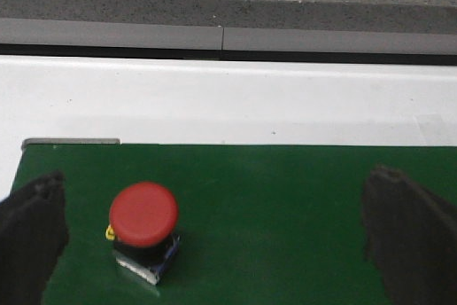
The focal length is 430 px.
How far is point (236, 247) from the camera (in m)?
0.309
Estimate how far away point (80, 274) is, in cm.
29.3
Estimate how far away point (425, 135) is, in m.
0.457
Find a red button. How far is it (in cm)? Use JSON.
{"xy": [144, 211], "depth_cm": 26.1}
